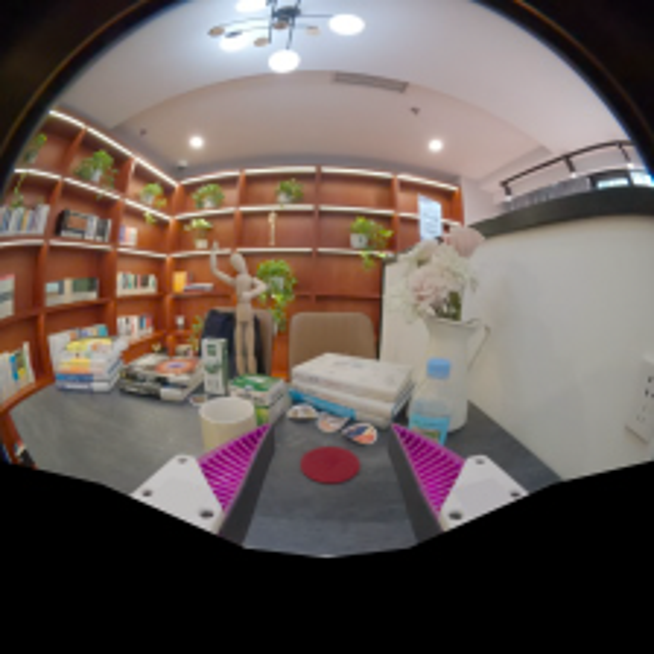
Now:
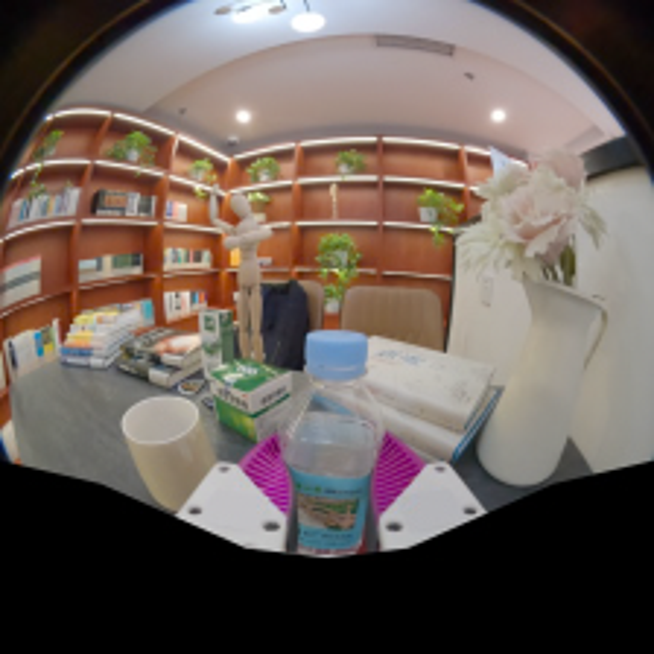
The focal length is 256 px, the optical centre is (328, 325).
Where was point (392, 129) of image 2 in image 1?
[331, 159]
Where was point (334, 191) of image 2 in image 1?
[272, 219]
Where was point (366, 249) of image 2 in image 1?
[300, 274]
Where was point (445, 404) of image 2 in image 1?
[381, 387]
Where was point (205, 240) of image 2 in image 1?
[151, 266]
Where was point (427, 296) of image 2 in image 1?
[360, 318]
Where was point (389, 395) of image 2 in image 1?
[348, 386]
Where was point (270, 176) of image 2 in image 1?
[213, 203]
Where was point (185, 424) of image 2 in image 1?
[234, 415]
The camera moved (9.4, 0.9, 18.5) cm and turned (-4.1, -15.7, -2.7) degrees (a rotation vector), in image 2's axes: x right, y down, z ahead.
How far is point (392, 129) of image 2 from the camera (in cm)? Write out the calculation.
In image 1: (331, 159)
Lens distortion: too large to triangulate
Estimated depth ~ 177.1 cm
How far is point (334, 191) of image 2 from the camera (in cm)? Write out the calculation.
In image 1: (272, 219)
Lens distortion: too large to triangulate
Estimated depth ~ 211.3 cm
